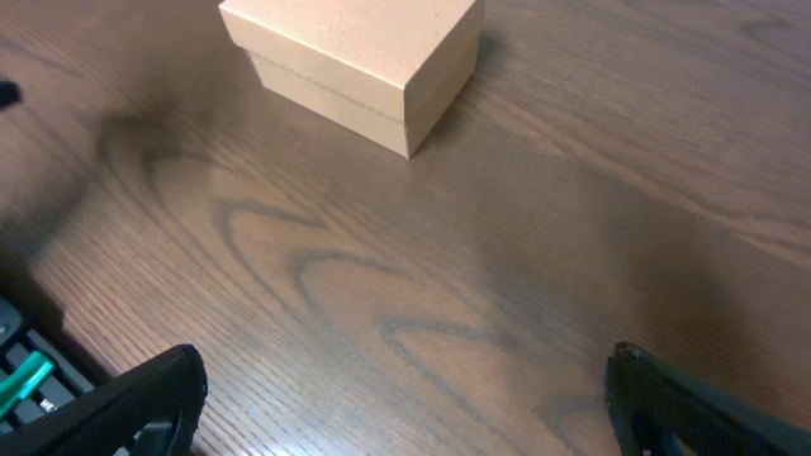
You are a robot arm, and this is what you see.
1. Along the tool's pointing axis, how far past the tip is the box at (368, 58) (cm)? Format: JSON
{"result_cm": 27.6}
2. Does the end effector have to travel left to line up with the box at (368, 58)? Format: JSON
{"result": true}
